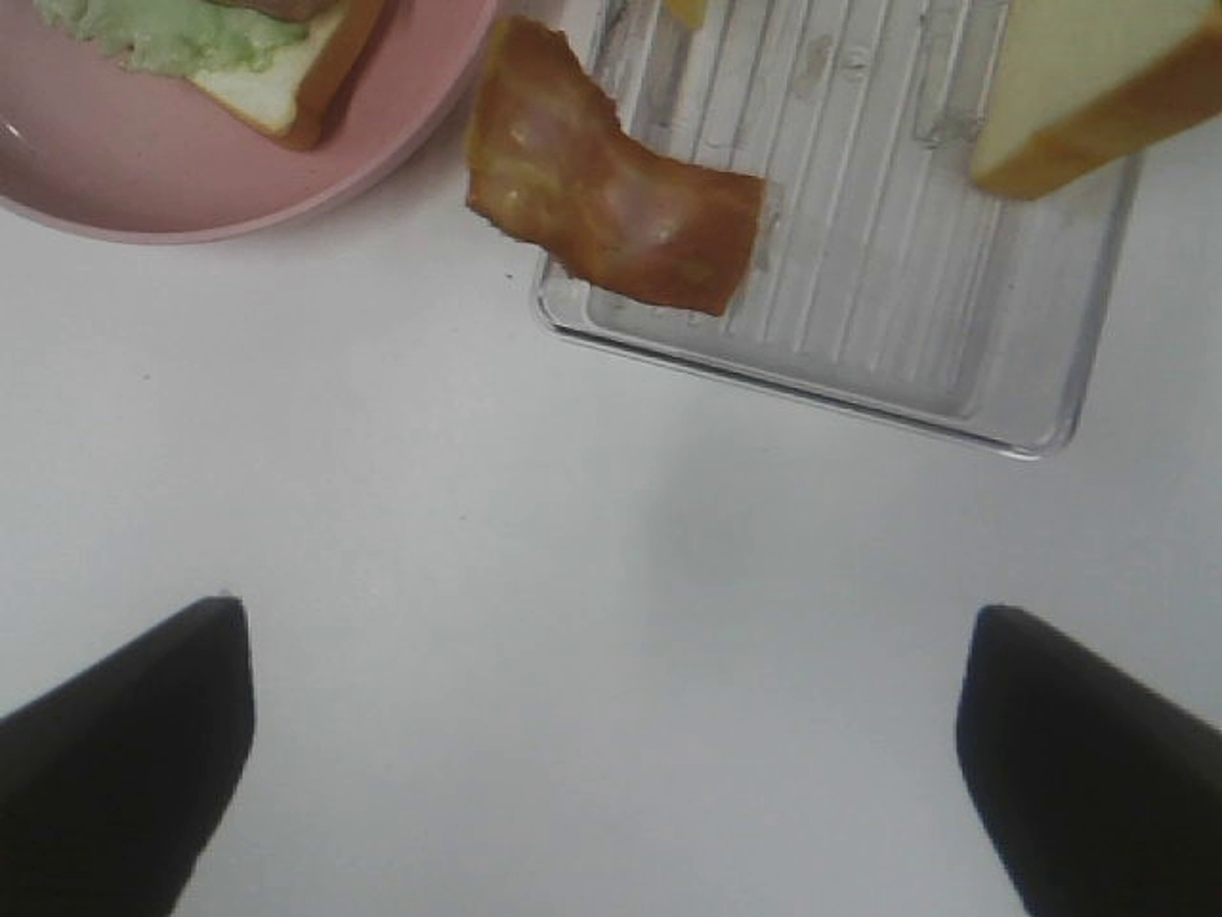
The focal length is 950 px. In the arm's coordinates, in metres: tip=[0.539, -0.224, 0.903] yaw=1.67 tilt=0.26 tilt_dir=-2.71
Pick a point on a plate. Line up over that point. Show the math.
Plate: at (117, 153)
Going straight down, the gripper lands at: (648, 466)
Error right in the image ~ -0.159 m
Error up in the image ~ 0.090 m
Image right, in the arm's axes = (cos(yaw), sin(yaw)) = (cos(1.67), sin(1.67)) = (-0.099, 0.995)
Image up, in the arm's axes = (-sin(yaw), cos(yaw)) = (-0.995, -0.099)
Move = error right * image right + error up * image up = -0.159 * (-0.099, 0.995) + 0.090 * (-0.995, -0.099) = (-0.074, -0.167) m
Goal = tip + move = (0.539, -0.224) + (-0.074, -0.167) = (0.465, -0.391) m
Distance to move = sqrt((-0.074)**2 + (-0.167)**2) = 0.183 m
Lined up before the move (within 0.02 m)? 0.183 >= 0.02, so no
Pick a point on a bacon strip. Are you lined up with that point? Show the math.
Bacon strip: at (642, 224)
Going straight down, the gripper lands at: (648, 466)
Error right in the image ~ -0.003 m
Error up in the image ~ 0.071 m
Image right, in the arm's axes = (cos(yaw), sin(yaw)) = (cos(1.67), sin(1.67)) = (-0.099, 0.995)
Image up, in the arm's axes = (-sin(yaw), cos(yaw)) = (-0.995, -0.099)
Move = error right * image right + error up * image up = -0.003 * (-0.099, 0.995) + 0.071 * (-0.995, -0.099) = (-0.070, -0.010) m
Goal = tip + move = (0.539, -0.224) + (-0.070, -0.010) = (0.469, -0.234) m
Distance to move = sqrt((-0.070)**2 + (-0.010)**2) = 0.071 m
Lined up (within 0.02 m)? 0.071 >= 0.02, so no
